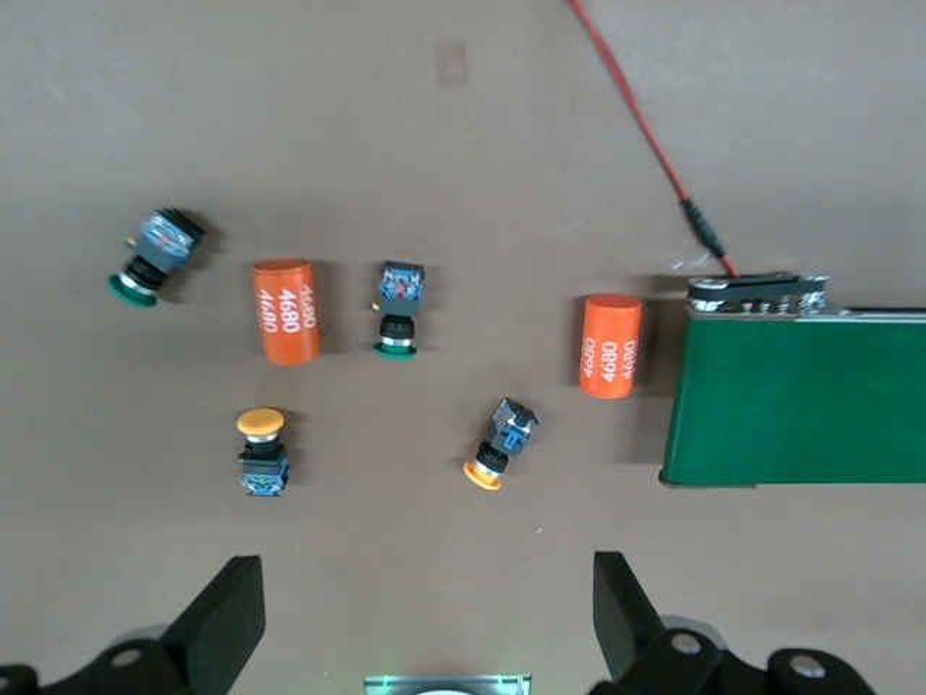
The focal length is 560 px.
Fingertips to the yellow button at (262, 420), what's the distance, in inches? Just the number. 14.9
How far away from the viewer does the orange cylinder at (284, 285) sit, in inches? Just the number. 17.2
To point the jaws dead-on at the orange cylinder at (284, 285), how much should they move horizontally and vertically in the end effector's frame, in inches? 5.2 to the left, 3.6 up
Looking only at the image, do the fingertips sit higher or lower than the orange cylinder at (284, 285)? lower
